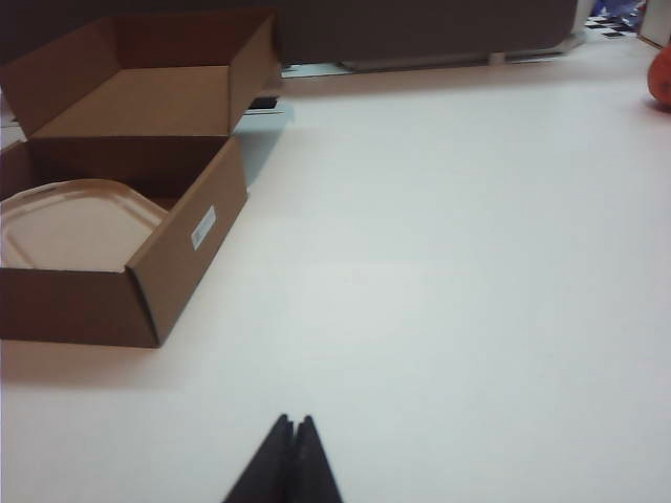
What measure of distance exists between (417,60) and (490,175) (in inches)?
14.07

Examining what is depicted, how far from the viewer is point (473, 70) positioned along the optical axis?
71.7 cm

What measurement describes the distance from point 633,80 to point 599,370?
542mm

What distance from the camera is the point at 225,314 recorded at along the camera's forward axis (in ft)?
1.030

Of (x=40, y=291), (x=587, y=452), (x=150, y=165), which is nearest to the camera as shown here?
(x=587, y=452)

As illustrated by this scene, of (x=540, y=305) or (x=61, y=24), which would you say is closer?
(x=540, y=305)

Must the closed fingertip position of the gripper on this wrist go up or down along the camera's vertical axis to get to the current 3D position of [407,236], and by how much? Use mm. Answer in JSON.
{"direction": "up", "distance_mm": 48}

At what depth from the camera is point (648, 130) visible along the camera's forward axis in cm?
51.0

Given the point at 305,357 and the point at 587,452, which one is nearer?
the point at 587,452

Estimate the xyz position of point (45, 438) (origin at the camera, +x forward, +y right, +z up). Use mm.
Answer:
(246, -152, -97)

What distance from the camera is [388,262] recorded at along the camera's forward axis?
0.349 m

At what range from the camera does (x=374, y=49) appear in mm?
710

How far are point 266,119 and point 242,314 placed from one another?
35.8 centimetres

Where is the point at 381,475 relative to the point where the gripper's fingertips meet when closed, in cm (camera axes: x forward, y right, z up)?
(12.4, 2.7, -6.6)

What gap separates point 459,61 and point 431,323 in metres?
0.564

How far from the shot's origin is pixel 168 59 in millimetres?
564

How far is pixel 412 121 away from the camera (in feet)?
1.873

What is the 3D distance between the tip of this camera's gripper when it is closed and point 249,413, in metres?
0.168

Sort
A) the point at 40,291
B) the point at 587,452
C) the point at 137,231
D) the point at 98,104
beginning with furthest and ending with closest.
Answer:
the point at 98,104
the point at 137,231
the point at 40,291
the point at 587,452

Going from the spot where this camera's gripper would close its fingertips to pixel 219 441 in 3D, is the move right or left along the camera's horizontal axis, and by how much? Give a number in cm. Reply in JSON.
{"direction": "left", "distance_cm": 5.2}

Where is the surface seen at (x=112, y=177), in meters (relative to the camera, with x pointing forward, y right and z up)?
(0.445, -0.213, 0.067)

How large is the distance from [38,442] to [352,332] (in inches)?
6.94

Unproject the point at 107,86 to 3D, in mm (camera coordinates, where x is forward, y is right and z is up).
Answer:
(531, -259, 181)

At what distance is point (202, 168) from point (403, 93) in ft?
1.104

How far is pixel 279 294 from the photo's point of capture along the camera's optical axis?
0.326 meters

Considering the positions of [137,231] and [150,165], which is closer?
[137,231]

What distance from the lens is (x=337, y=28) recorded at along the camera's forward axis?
0.692 meters
